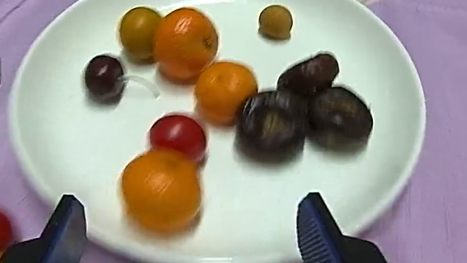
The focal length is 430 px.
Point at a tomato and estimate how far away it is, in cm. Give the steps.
Position in the image: (177, 135)
Endpoints: (151, 126), (206, 143)
Span in pixels = √((206 − 151)² + (143 − 126)²) = 58 px
Physical span ≈ 3.0 cm
Depth = focal length × physical span / span in pixels = 430 × 3.0 / 58 = 22.2 cm
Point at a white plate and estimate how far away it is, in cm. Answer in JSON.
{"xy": [380, 84], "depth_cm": 26.4}
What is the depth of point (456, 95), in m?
0.271
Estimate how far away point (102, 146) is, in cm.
25.5
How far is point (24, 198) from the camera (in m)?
0.238
